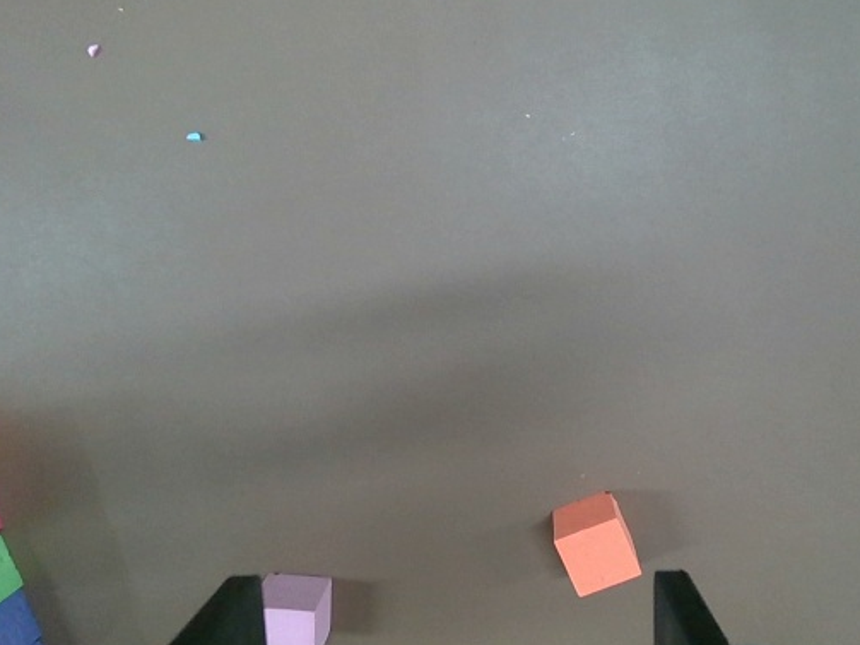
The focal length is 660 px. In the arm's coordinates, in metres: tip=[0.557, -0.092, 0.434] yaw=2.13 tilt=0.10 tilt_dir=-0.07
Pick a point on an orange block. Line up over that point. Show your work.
Orange block: pixel (594, 543)
Spot straight below the gripper: (516, 311)
Offset right in the image ≈ 0.067 m
Offset up in the image ≈ -0.196 m
Image right, in the arm's axes = (cos(yaw), sin(yaw)) = (cos(2.13), sin(2.13)) = (-0.531, 0.848)
Image up, in the arm's axes = (-sin(yaw), cos(yaw)) = (-0.848, -0.531)
Move = offset right · image right + offset up · image up = 0.067 · (-0.531, 0.848) + (-0.196) · (-0.848, -0.531) = (0.131, 0.161) m
Target = tip + move = (0.557, -0.092) + (0.131, 0.161) = (0.688, 0.069) m
Length of the move = √(0.131² + 0.161²) = 0.208 m
Already lined up (within 0.02 m)? 0.208 ≥ 0.02, so no
